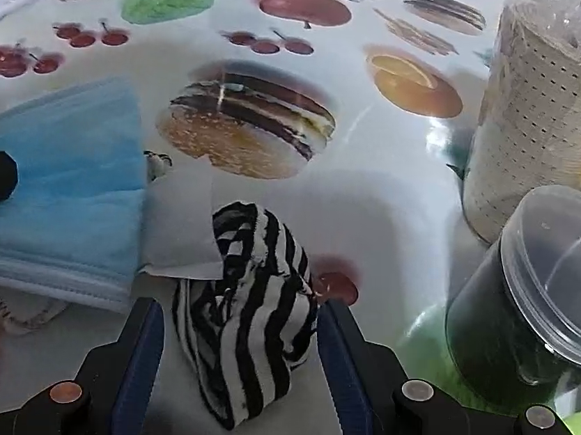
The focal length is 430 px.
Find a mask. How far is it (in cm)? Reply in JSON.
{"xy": [63, 239], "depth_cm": 13.7}
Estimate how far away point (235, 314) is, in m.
0.130
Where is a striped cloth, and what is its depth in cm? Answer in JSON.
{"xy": [244, 326], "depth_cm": 12.6}
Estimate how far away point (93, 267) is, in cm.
13.6
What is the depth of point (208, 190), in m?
0.161
